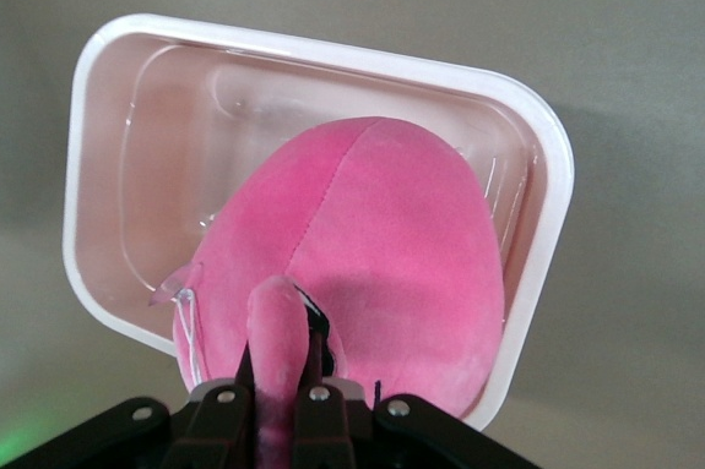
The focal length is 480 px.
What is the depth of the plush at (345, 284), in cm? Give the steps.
True size ≈ 13.9 cm
Endpoints: (174, 340), (495, 236)
Size in the image = √((495 - 174)² + (340 - 236)²) = 337 px
Depth = focal length · true size / size in the image = 480 · 13.9 / 337 = 19.8 cm
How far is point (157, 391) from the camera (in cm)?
54.9
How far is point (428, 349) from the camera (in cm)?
17.6
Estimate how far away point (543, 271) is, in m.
0.254
